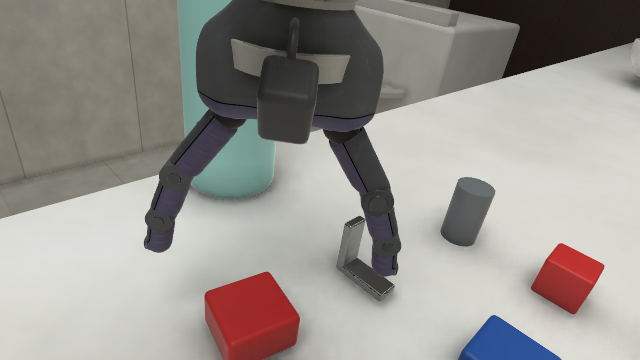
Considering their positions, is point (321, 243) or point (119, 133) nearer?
point (321, 243)

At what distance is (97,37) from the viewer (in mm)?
1823

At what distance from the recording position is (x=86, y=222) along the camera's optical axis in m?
0.35

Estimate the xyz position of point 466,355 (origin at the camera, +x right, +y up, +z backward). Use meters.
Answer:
(0.093, -0.111, -0.249)

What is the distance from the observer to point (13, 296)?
0.910ft

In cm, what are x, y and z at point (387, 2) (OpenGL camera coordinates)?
(39.1, 102.8, -227.1)

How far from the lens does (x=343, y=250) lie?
0.33 metres

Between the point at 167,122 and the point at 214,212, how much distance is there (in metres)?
2.06

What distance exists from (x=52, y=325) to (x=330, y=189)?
28.5 cm

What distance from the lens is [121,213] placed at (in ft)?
1.22

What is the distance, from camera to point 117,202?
0.38 metres

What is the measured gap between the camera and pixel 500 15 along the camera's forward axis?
355.9cm

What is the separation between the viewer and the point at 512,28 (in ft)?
8.38

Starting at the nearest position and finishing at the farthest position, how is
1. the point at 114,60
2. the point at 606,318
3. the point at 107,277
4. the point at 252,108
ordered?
the point at 252,108 → the point at 107,277 → the point at 606,318 → the point at 114,60

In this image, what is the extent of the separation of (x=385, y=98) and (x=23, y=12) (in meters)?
1.84

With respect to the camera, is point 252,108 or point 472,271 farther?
point 472,271

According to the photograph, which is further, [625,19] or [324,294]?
[625,19]

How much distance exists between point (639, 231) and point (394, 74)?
2019 millimetres

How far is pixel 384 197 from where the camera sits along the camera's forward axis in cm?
22.4

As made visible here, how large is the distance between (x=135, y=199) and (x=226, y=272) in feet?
0.46

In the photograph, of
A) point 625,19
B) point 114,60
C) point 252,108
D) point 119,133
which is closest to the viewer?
point 252,108

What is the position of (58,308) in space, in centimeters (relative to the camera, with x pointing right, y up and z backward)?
(-18.2, -9.0, -27.3)

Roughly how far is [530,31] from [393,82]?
1.88 metres
